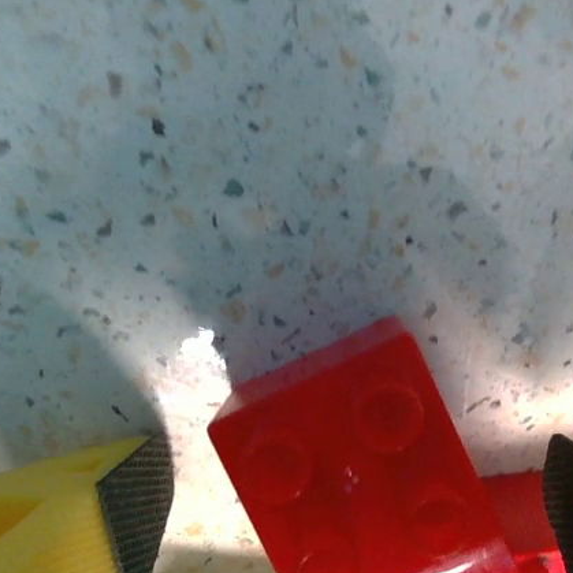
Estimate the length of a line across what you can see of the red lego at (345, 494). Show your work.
Actual size ≈ 3.1 cm
Endpoints: (260, 535), (460, 441)
Size in the image = √((460 - 260)² + (535 - 441)²) = 221 px
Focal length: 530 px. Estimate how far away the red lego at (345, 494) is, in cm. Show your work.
Depth = focal length · actual size / size in the image = 530 · 3.1 / 221 = 7.4 cm
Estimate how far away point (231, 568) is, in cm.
11.0
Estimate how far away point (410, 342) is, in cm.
7.0
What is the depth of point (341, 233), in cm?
8.3
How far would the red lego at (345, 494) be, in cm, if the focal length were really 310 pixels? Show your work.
Depth = focal length · actual size / size in the image = 310 · 3.1 / 221 = 4.3 cm
